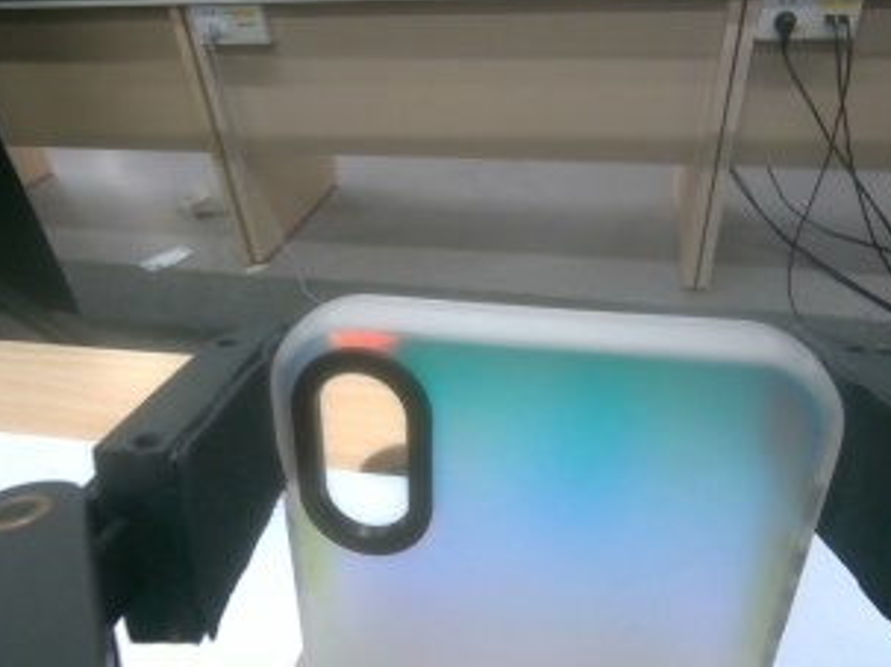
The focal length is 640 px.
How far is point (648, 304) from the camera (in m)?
1.55
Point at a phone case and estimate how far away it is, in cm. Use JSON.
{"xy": [624, 439], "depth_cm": 8.1}
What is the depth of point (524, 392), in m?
0.08
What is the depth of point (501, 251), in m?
1.79
